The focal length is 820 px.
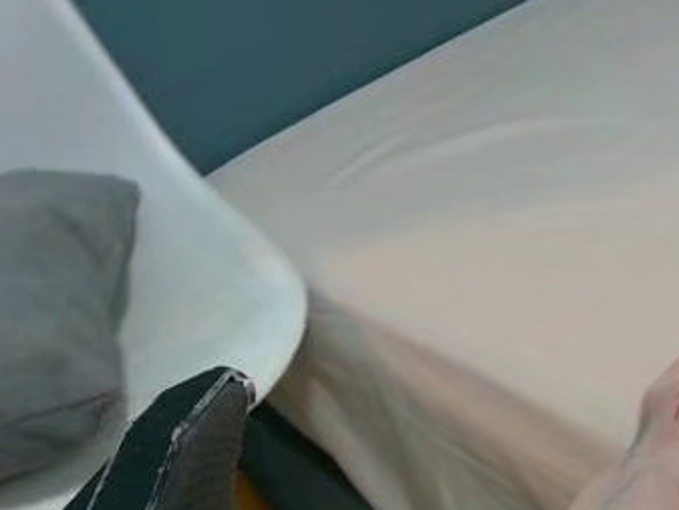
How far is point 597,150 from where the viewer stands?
0.781 m

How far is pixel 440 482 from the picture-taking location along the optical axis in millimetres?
630

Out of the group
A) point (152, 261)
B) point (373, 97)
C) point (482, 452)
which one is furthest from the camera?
point (373, 97)

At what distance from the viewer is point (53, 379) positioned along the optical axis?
1.599ft

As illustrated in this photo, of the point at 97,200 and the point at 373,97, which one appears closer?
the point at 97,200

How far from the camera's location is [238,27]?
0.920m

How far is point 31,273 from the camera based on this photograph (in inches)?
21.86

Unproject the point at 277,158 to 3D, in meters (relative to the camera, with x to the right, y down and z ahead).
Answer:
(-0.067, -0.104, 0.918)

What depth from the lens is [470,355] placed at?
0.581m

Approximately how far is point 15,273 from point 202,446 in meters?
0.496

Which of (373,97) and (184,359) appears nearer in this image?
(184,359)

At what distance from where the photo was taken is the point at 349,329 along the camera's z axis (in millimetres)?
676

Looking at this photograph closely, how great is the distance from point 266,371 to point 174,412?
0.540m

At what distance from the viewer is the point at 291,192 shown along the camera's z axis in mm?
841

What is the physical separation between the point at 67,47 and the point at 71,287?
1.114 ft

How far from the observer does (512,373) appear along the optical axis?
55.3 centimetres

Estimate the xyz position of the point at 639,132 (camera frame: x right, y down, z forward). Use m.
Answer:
(0.290, -0.120, 0.789)

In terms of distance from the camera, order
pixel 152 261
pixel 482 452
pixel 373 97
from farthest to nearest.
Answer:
1. pixel 373 97
2. pixel 152 261
3. pixel 482 452

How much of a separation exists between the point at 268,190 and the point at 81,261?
0.280 meters

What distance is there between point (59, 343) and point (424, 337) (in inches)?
9.98

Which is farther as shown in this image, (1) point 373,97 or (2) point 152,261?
(1) point 373,97

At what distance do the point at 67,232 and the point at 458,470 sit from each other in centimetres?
33.2

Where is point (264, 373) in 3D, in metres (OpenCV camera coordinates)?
(-0.055, 0.089, 0.626)
